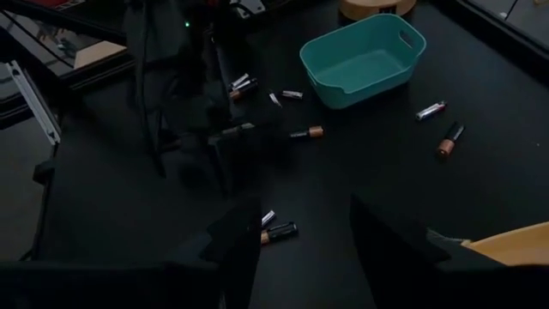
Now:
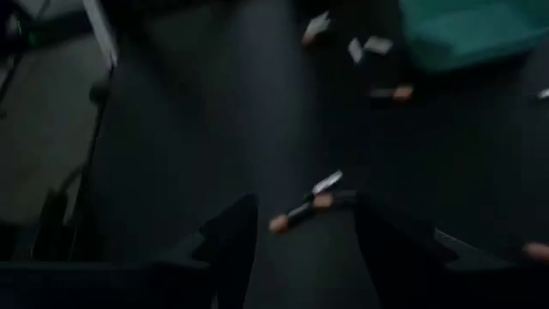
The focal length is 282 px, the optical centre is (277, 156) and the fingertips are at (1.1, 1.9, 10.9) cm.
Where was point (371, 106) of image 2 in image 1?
[293, 145]
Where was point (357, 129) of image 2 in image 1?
[284, 167]
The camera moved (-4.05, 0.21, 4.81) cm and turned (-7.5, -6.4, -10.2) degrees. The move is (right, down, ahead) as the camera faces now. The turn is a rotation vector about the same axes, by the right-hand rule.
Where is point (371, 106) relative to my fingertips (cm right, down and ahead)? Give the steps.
Match in image 1: (293, 145)
Lens distortion: small
With the camera's turn undone = (293, 145) rotated by (7.5, 6.4, 10.2) degrees = (330, 113)
Disparity in x = 330 - 371 = -41 px
Pixels from centre = 330 - 277 = 53 px
Depth = (focal length * move right - pixels from centre * move ahead) / disparity = (282 * (-4.05) - 53 * 4.81) / (-41) = (-1142.1 - 254.93) / (-41) = -1397.03 / (-41) = 34.1 cm
Right of the camera = (x - centre x) * depth / focal length = (371 - 277) * 34.1 / 282 = 11.4 cm
Down from the camera = (y - centre y) * depth / focal length = (106 - 156) * 34.1 / 282 = -6.0 cm
From the fingertips = (right, down, depth) - fingertips = (11.4, -6.0, 34.1) - (1.1, 1.9, 10.9) = (10.3, -7.9, 23.2) cm
Is that point where the fingertips would close? no
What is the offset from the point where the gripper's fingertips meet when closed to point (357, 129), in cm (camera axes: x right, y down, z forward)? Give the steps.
Match in image 1: (284, 167)
Lens distortion: small
With the camera's turn undone = (284, 167) rotated by (7.5, 6.4, 10.2) degrees = (317, 134)
Disparity in x = 317 - 357 = -40 px
Pixels from centre = 317 - 277 = 40 px
Depth = (focal length * move right - pixels from centre * move ahead) / disparity = (282 * (-4.05) - 40 * 4.81) / (-40) = (-1142.1 - 192.4) / (-40) = -1334.5 / (-40) = 33.4 cm
Right of the camera = (x - centre x) * depth / focal length = (357 - 277) * 33.4 / 282 = 9.5 cm
Down from the camera = (y - centre y) * depth / focal length = (129 - 156) * 33.4 / 282 = -3.2 cm
From the fingertips = (right, down, depth) - fingertips = (9.5, -3.2, 33.4) - (1.1, 1.9, 10.9) = (8.4, -5.1, 22.5) cm
Is that point where the fingertips would close? no
